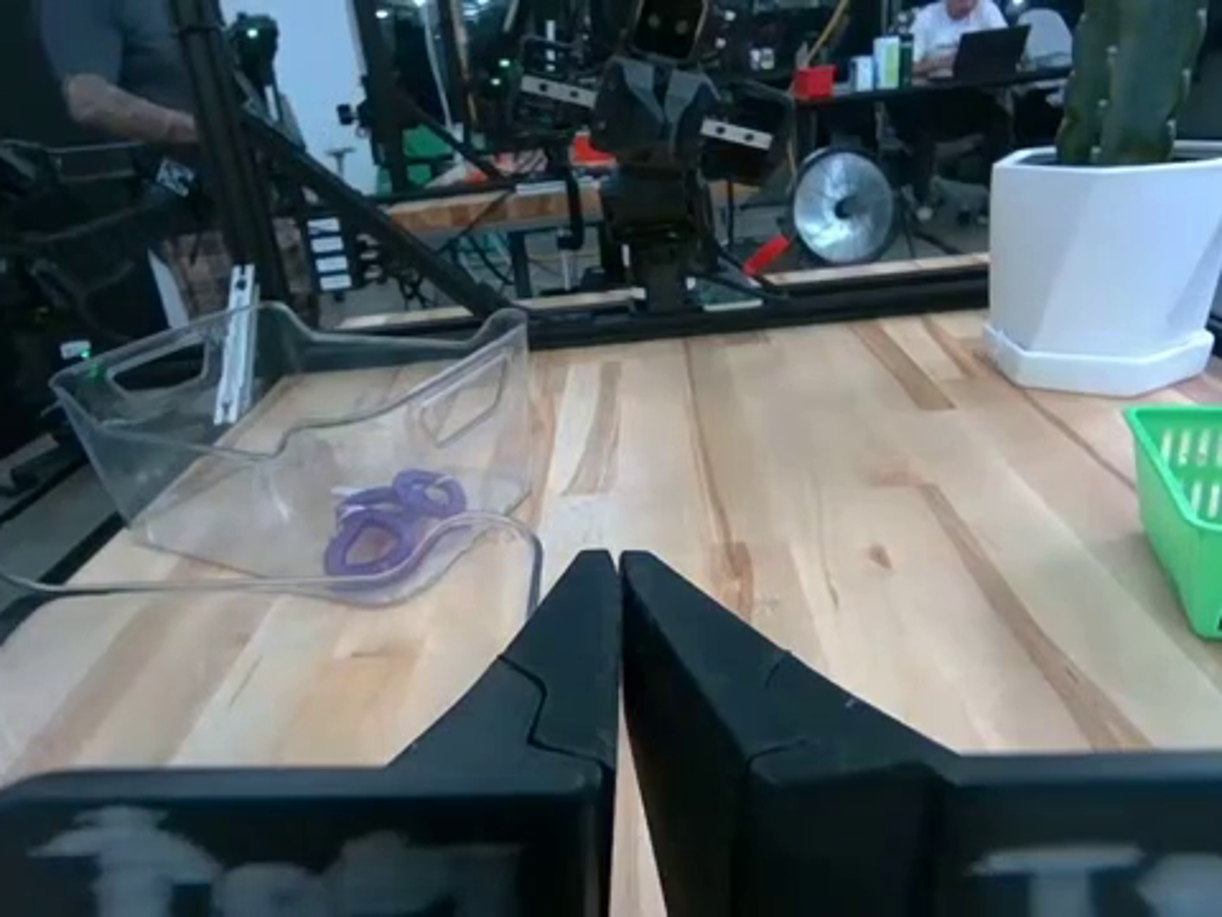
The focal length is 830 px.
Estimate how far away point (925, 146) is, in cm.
424.9
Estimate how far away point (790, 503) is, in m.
0.455
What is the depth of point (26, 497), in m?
2.814
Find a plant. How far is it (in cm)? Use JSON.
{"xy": [1134, 75], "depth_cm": 47.8}
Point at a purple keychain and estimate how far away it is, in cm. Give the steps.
Location: (383, 510)
Opposite edges: (324, 557), (463, 487)
Size in pixels = √((463 − 324)² + (557 − 487)²) = 156 px
Real size ≈ 8.0 cm
Depth = focal length × real size ÷ size in pixels = 830 × 8.0 ÷ 156 = 42.6 cm
